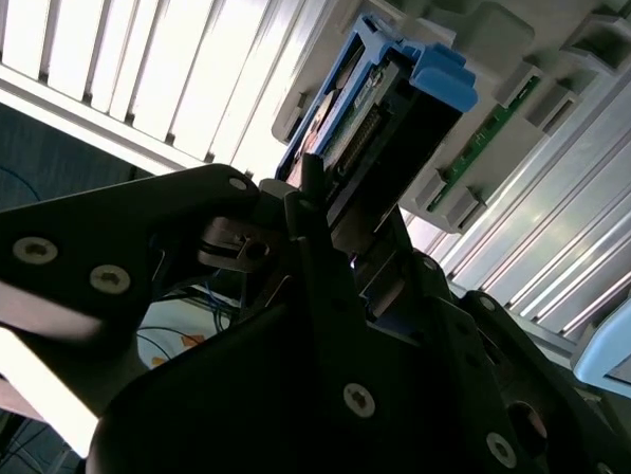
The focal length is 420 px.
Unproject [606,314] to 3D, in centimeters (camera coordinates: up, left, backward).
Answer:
(-8.6, -32.3, -46.4)

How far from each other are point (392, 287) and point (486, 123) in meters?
0.274

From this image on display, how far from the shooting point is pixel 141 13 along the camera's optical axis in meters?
0.330

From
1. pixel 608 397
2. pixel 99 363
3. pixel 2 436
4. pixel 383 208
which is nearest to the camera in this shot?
pixel 99 363

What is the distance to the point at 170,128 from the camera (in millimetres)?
382

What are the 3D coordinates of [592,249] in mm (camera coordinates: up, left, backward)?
(-12, -280, -420)

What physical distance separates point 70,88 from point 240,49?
0.526ft

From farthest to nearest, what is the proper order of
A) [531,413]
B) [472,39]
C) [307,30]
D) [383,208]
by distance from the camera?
[307,30], [472,39], [383,208], [531,413]

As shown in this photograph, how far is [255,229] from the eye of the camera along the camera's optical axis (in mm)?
109

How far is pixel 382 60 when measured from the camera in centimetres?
14.4

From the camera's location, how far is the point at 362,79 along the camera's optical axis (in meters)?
0.159

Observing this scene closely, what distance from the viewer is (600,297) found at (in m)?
0.452

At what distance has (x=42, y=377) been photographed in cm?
6.8

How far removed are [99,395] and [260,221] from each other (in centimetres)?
5.7

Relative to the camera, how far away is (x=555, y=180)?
384mm

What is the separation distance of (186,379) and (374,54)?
13.2 centimetres

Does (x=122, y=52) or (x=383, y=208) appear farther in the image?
(x=122, y=52)

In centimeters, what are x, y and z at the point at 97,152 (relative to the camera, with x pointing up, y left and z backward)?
(25.9, 67.2, -127.3)

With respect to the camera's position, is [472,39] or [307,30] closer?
[472,39]

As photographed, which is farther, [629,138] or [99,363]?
[629,138]

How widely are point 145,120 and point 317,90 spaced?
161mm

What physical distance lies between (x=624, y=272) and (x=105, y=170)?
1.337 meters

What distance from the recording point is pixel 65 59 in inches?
13.90
